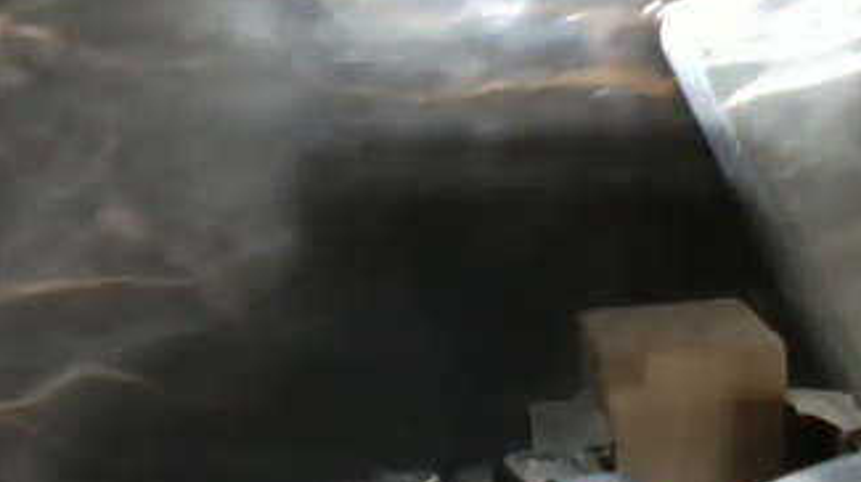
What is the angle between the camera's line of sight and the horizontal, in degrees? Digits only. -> 78
